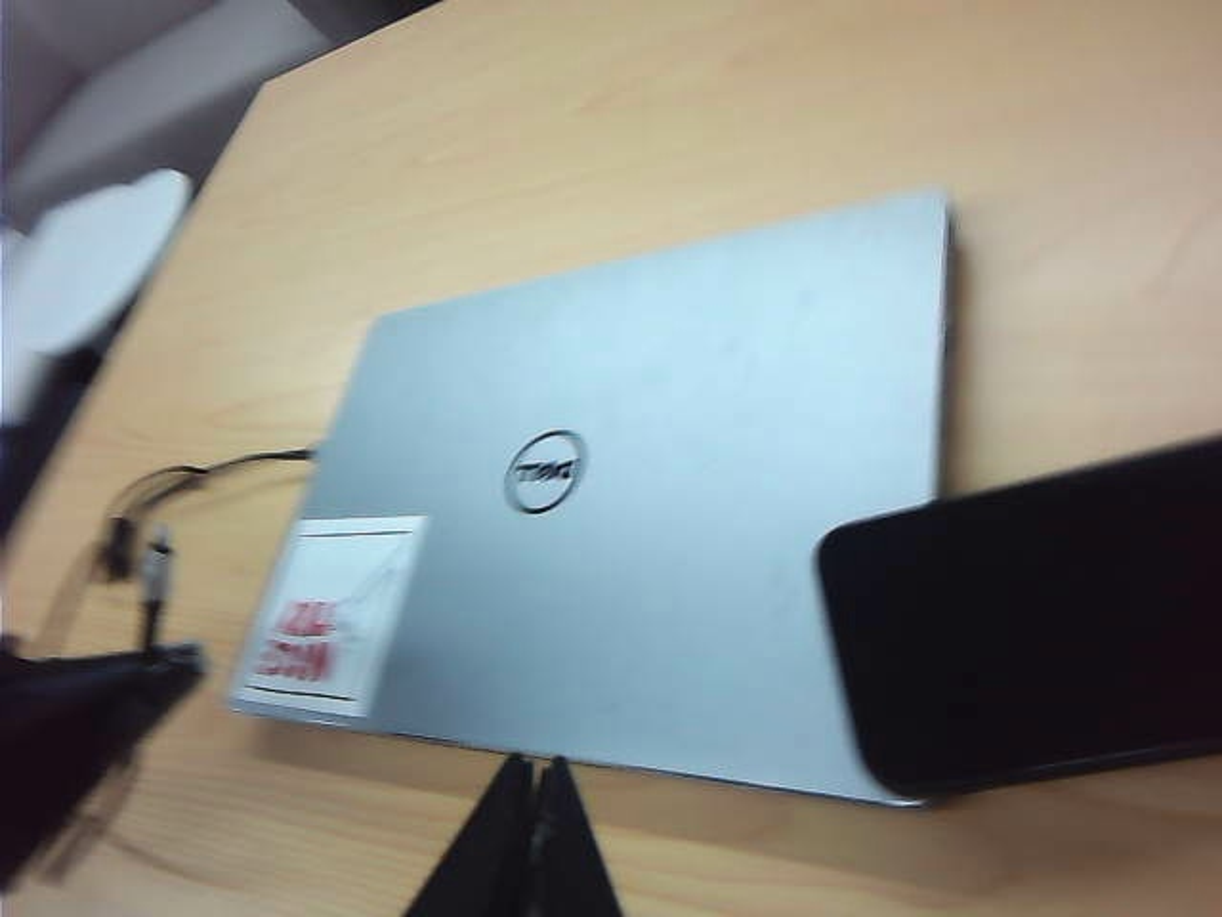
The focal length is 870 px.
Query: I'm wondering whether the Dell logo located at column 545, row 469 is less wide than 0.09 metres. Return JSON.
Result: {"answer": true}
